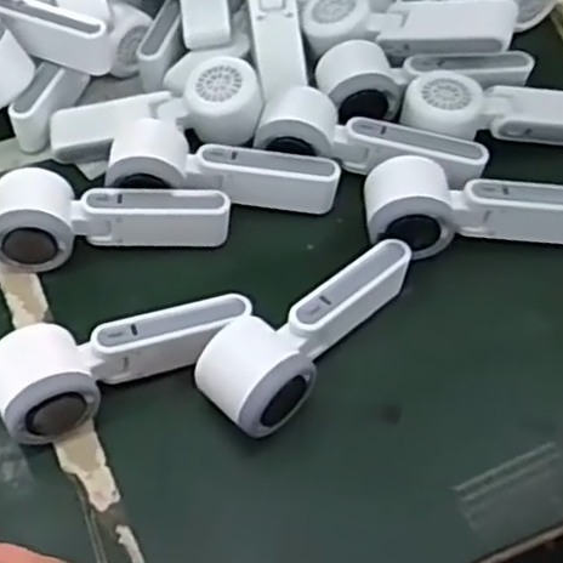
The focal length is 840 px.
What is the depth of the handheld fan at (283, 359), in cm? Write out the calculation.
Endpoints: (225, 415), (401, 240)
True size ≈ 16.0 cm
Size in the image = √((401 - 225)² + (415 - 240)²) = 248 px
Distance from the camera = focal length · true size / size in the image = 840 · 16.0 / 248 = 54.2 cm
